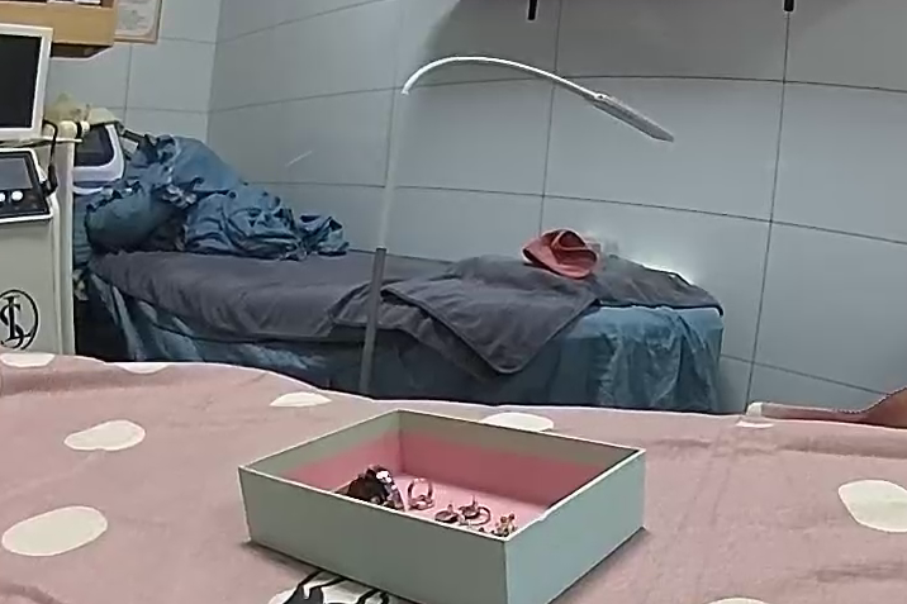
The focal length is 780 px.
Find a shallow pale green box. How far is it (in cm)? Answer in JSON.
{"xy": [493, 583], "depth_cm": 35.4}
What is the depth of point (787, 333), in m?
1.551
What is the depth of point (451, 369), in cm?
114.3
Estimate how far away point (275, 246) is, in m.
1.935
